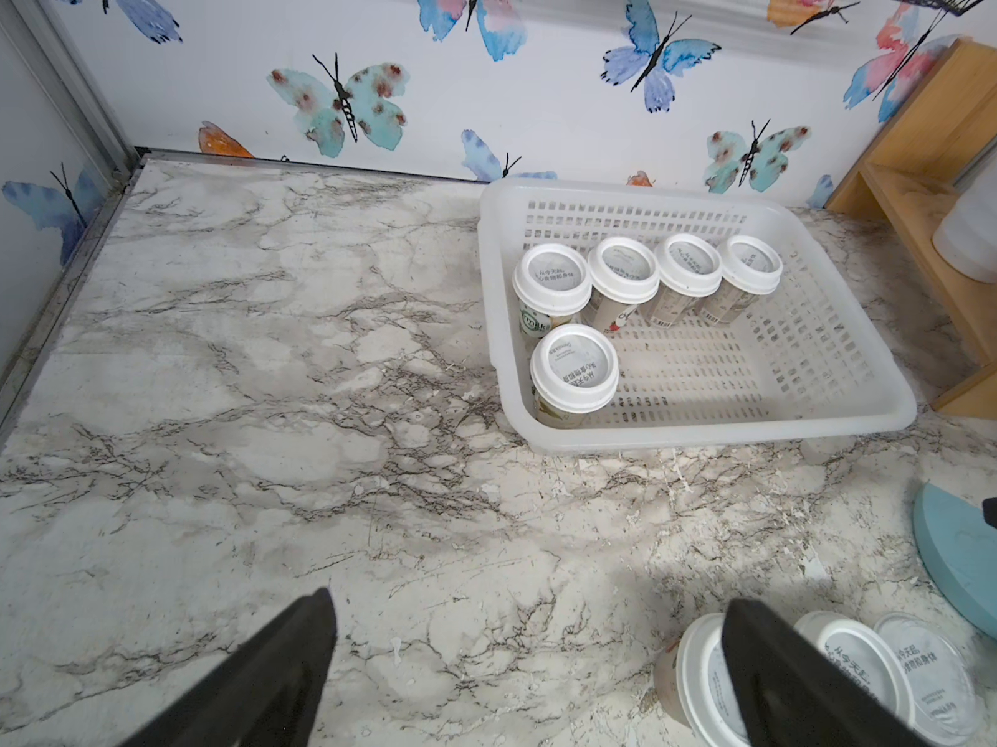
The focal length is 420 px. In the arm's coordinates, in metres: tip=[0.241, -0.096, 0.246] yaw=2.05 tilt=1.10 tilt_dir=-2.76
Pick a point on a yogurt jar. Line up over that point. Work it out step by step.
Yogurt jar: at (573, 361)
Spot straight below the gripper: (463, 671)
Gap right in the picture ≈ 0.064 m
Gap up in the picture ≈ 0.186 m
Picture right, in the arm's axes = (cos(yaw), sin(yaw)) = (cos(2.05), sin(2.05)) = (-0.461, 0.887)
Picture up, in the arm's axes = (-sin(yaw), cos(yaw)) = (-0.887, -0.461)
Move = gap right * picture right + gap up * picture up = 0.064 * (-0.461, 0.887) + 0.186 * (-0.887, -0.461) = (-0.194, -0.029) m
New position = tip + move = (0.241, -0.096) + (-0.194, -0.029) = (0.047, -0.125) m
Distance to move = sqrt((-0.194)^2 + (-0.029)^2) = 0.196 m
Lined up already (within 0.02 m)? 0.196 >= 0.02, so no
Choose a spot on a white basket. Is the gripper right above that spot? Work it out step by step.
White basket: at (785, 375)
Spot straight below the gripper: (463, 671)
Gap right in the picture ≈ 0.297 m
Gap up in the picture ≈ 0.234 m
Picture right, in the arm's axes = (cos(yaw), sin(yaw)) = (cos(2.05), sin(2.05)) = (-0.461, 0.887)
Picture up, in the arm's axes = (-sin(yaw), cos(yaw)) = (-0.887, -0.461)
Move = gap right * picture right + gap up * picture up = 0.297 * (-0.461, 0.887) + 0.234 * (-0.887, -0.461) = (-0.344, 0.156) m
New position = tip + move = (0.241, -0.096) + (-0.344, 0.156) = (-0.103, 0.060) m
Distance to move = sqrt((-0.344)^2 + 0.156^2) = 0.378 m
Lined up (within 0.02 m)? 0.378 >= 0.02, so no
